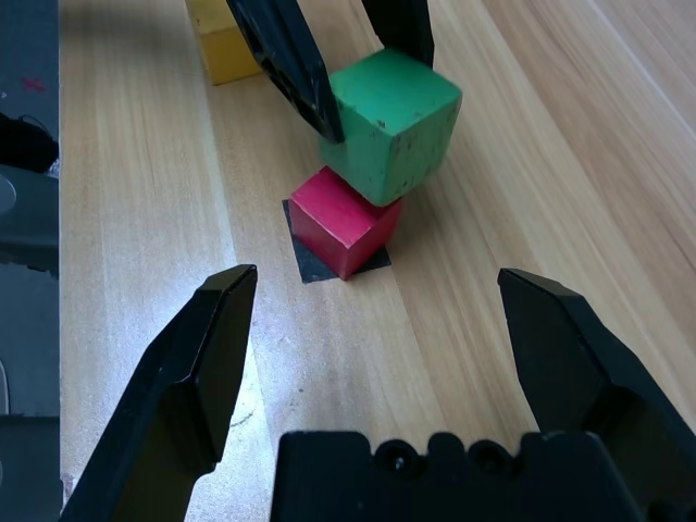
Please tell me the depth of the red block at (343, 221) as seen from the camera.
Looks like 20.0 cm.
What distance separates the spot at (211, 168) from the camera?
25.5 cm, roughly.
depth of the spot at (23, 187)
It's 38.1 cm away.
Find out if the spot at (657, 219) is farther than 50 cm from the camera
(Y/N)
N
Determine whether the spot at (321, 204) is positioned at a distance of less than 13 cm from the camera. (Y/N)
N
